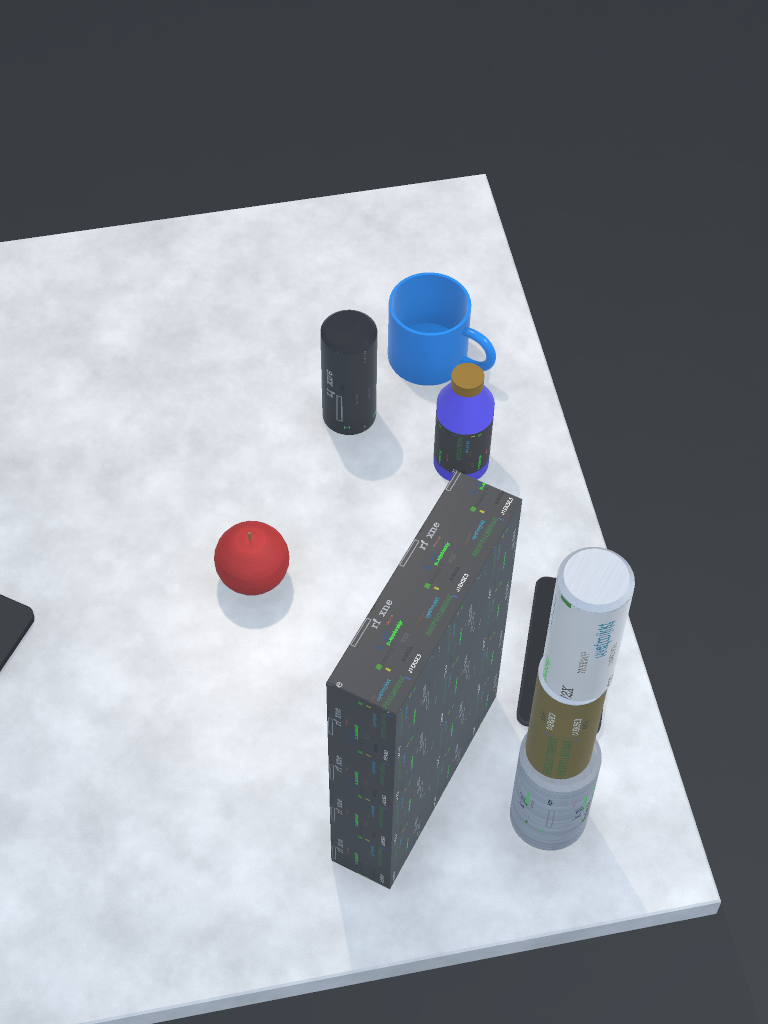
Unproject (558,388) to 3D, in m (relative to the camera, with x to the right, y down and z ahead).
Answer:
(0.254, -0.180, 2.665)

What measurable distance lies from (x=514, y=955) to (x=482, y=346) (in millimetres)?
804

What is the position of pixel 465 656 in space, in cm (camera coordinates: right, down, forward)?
(6.3, 11.2, 141.9)

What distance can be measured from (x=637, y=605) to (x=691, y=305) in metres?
0.541

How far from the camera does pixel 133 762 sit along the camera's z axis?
1.593m

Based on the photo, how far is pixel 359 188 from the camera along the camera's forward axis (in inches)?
113.49

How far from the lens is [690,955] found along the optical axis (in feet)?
7.181

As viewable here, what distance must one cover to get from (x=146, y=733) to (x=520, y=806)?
33.9 cm

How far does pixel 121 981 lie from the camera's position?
148.4cm

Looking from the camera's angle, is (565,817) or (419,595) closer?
(419,595)

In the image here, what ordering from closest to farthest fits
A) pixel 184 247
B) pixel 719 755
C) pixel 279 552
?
pixel 279 552
pixel 184 247
pixel 719 755

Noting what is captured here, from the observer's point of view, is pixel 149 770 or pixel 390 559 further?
pixel 390 559

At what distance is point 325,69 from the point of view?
9.948 ft

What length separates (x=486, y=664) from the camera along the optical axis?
4.987 ft

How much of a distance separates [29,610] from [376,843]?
1.351ft

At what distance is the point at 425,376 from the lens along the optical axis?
181.6cm

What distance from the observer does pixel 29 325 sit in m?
1.865
